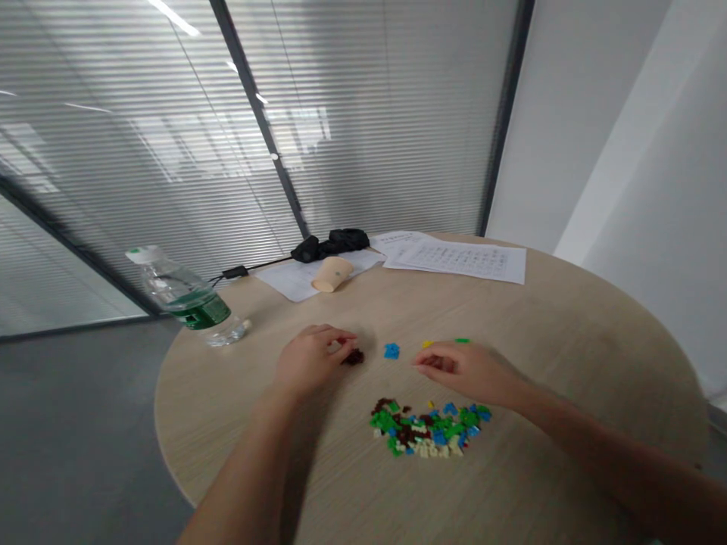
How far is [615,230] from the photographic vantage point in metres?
0.82

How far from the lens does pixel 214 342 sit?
430mm

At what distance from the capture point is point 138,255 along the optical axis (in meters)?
0.31

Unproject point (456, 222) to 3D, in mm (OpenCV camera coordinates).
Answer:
(561, -406, 1423)

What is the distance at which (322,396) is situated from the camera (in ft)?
1.04

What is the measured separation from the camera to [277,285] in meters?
0.59

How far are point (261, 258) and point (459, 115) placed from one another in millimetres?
1392

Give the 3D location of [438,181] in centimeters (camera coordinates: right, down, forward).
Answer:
(45.3, -72.7, 142.1)

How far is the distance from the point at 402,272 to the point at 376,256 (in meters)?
0.12

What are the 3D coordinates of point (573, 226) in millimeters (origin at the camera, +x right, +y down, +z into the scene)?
(815, -238, 873)

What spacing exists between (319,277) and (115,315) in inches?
67.94

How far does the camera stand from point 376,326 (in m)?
0.43

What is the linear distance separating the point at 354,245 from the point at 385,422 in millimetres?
539

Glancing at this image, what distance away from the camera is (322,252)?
2.283 ft

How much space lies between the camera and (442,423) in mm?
260

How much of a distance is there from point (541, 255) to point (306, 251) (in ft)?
2.01

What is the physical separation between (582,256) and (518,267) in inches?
25.77

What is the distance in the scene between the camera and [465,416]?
0.867 ft
